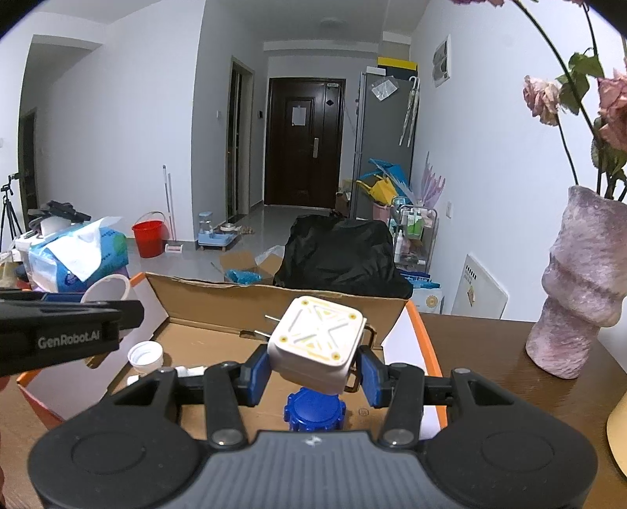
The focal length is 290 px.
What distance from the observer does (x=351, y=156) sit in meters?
4.11

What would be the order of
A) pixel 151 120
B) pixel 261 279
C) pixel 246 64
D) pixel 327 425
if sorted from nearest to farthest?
pixel 327 425
pixel 261 279
pixel 151 120
pixel 246 64

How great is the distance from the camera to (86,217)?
1.168ft

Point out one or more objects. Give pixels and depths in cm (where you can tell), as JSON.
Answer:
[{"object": "tape roll", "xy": [108, 290], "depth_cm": 17.7}, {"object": "white plug adapter", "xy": [318, 345], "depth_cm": 12.8}, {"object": "blue knob-like cap", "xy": [314, 409], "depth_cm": 22.7}, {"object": "wooden table", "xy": [490, 352], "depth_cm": 33.1}, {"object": "pink vase", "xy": [580, 290]}, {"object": "white cap", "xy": [146, 354], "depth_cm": 26.8}]

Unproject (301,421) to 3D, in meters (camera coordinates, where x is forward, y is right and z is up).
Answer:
(0.218, -0.010, -0.112)

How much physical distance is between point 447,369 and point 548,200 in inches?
28.06

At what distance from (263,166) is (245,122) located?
0.94 meters

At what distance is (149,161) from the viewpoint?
88.52 inches

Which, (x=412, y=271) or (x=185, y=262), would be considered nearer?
(x=412, y=271)

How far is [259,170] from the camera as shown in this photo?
4.22m

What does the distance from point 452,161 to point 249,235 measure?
7.280ft

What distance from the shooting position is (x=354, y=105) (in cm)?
373.9

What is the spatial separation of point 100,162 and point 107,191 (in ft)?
1.12

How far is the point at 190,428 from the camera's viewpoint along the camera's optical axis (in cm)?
21.5

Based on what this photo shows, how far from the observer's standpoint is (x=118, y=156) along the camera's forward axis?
7.314 feet

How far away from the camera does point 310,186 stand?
438.1 centimetres

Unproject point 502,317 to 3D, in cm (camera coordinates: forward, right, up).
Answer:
(85.8, 65.6, -11.9)

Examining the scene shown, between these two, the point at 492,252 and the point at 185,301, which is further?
the point at 492,252
